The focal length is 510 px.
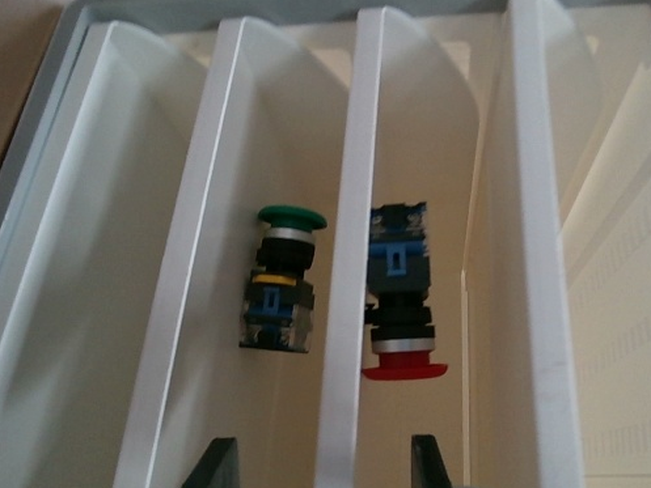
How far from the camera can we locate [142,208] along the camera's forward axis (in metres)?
0.277

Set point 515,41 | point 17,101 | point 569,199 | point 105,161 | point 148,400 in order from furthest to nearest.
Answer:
point 569,199
point 105,161
point 17,101
point 515,41
point 148,400

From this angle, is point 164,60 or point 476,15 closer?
point 476,15

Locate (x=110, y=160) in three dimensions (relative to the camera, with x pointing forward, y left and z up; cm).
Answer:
(25.4, 10.3, 4.0)

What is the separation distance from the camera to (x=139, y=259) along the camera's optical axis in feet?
0.901

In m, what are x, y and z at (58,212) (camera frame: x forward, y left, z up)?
(0.220, 0.112, 0.013)

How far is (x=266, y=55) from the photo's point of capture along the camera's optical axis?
0.250m

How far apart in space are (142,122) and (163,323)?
5.39 inches

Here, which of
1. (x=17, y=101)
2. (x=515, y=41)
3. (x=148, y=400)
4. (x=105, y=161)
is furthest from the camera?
(x=105, y=161)

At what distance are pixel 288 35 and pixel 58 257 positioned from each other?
0.475 feet

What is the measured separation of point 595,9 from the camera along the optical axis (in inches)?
8.83

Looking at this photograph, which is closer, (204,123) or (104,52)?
(204,123)

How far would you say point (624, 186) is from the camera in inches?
9.94

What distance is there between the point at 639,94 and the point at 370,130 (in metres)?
0.140

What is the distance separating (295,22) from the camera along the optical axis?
0.807ft

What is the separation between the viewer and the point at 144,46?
26.0 centimetres

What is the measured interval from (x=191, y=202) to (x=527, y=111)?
0.434 feet

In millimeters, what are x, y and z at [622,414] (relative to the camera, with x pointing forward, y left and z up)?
(242, -150, -86)

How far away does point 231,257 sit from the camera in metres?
0.229

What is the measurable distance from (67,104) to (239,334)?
0.128 m

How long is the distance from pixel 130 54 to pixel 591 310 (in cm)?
28.9

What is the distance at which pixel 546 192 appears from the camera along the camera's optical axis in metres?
0.172

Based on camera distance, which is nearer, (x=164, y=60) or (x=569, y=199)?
(x=164, y=60)
